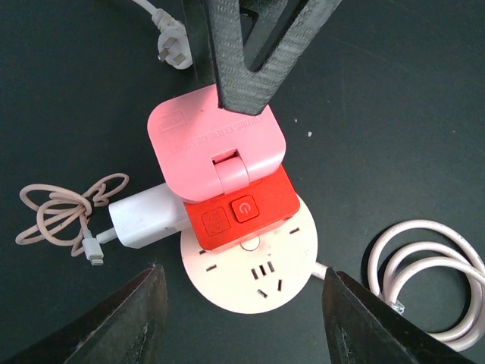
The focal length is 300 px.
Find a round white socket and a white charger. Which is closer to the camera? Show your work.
Round white socket: at (258, 282), depth: about 21.0 cm
White charger: at (144, 220), depth: about 17.1 cm
Compare the depths: 17.1 < 21.0
Answer: white charger
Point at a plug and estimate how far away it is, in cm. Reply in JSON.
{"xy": [175, 47], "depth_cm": 25.5}
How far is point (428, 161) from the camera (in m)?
0.268
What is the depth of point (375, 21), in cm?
29.9
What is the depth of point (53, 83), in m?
0.266
